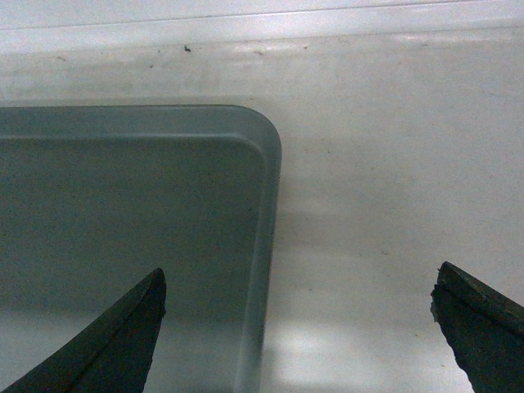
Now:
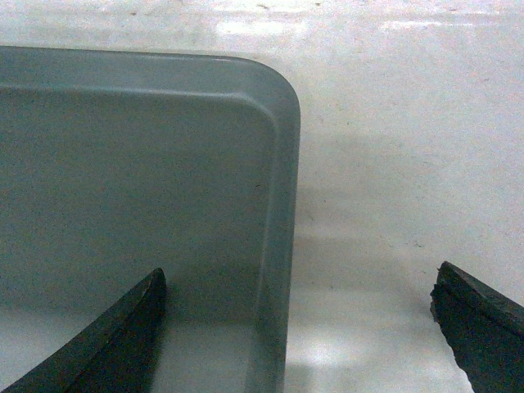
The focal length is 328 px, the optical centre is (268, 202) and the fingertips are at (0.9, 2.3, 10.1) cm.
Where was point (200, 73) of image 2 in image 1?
[204, 118]
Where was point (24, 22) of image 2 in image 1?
[66, 81]
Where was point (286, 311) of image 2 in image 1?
[265, 304]
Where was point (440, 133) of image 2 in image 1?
[409, 154]
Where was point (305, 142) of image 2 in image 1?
[292, 169]
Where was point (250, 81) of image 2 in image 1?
[243, 123]
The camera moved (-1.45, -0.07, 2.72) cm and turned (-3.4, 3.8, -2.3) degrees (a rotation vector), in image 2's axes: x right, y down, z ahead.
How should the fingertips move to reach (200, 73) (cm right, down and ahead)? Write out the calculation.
In image 1: (204, 118)
Lens distortion: small
With the camera's turn undone = (204, 118) rotated by (3.4, -3.8, 2.3) degrees = (184, 92)
Disparity in y = 92 - 73 = 19 px
Pixels from centre = 92 - 202 = -110 px
Depth = (focal length × move down - pixels from centre × move ahead) / disparity = (328 × (-0.07) - (-110) × 2.72) / 19 = (-22.96 - (-299.2)) / 19 = 276.24 / 19 = 14.5 cm
Right of the camera = (x - centre x) × depth / focal length = (200 - 268) × 14.5 / 328 = -3.0 cm
Down from the camera = (y - centre y) × depth / focal length = (73 - 202) × 14.5 / 328 = -5.7 cm
From the fingertips = (right, down, depth) - fingertips = (-3.0, -5.7, 14.5) - (0.9, 2.3, 10.1) = (-3.9, -8.0, 4.4) cm
If I closed now, would that point be between the fingertips? no
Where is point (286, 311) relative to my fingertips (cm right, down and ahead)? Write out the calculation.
In image 1: (265, 304)
Lens distortion: small
With the camera's turn undone = (265, 304) rotated by (3.4, -3.8, 2.3) degrees = (240, 283)
Disparity in x = 240 - 286 = -46 px
Pixels from centre = 240 - 268 = -28 px
Depth = (focal length × move right - pixels from centre × move ahead) / disparity = (328 × (-1.45) - (-28) × 2.72) / (-46) = (-475.6 - (-76.16)) / (-46) = -399.44 / (-46) = 8.7 cm
Right of the camera = (x - centre x) × depth / focal length = (286 - 268) × 8.7 / 328 = 0.5 cm
Down from the camera = (y - centre y) × depth / focal length = (311 - 202) × 8.7 / 328 = 2.9 cm
From the fingertips = (right, down, depth) - fingertips = (0.5, 2.9, 8.7) - (0.9, 2.3, 10.1) = (-0.4, 0.6, -1.4) cm
If I closed now, would that point be between the fingertips? yes
